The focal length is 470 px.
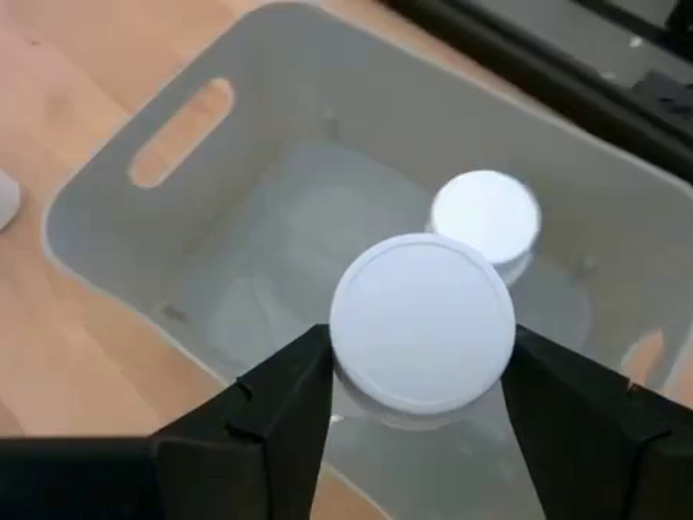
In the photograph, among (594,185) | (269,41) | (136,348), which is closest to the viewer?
(594,185)

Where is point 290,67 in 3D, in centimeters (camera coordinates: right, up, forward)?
(-2.5, 8.7, 21.2)

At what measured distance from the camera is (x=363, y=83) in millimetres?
211

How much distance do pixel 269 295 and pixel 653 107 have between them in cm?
21.3

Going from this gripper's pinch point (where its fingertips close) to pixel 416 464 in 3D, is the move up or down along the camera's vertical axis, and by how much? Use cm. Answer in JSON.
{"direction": "down", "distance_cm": 6.7}

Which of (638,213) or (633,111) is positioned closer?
(638,213)

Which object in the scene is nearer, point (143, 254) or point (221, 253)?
point (143, 254)

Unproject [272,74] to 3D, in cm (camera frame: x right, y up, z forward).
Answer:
(-3.3, 8.4, 21.2)

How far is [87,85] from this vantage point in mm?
294

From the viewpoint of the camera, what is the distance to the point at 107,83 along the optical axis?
11.54 inches

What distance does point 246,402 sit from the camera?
6.8 cm

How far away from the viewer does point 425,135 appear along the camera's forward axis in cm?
21.3

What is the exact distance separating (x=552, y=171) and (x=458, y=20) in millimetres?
136

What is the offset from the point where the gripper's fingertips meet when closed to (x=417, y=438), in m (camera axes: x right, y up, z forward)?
(0.015, -0.057, 0.090)

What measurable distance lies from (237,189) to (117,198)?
70 millimetres

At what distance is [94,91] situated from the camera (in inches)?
11.46

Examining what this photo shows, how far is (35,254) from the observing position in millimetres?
252

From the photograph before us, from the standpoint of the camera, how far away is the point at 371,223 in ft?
0.776

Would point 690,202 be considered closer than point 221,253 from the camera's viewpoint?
Yes

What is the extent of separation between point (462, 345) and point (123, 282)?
0.522ft

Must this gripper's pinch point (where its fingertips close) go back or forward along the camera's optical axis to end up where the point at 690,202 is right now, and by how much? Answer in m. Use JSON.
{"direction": "forward", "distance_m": 0.034}

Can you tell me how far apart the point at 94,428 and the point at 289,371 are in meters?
0.181

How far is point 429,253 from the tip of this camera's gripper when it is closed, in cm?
2.4

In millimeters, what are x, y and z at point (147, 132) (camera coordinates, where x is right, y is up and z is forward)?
(-76, 49, 183)

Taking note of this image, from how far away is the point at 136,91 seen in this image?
0.943ft

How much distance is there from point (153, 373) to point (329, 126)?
15.1cm

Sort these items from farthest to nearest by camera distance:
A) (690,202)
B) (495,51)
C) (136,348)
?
(495,51) > (136,348) > (690,202)
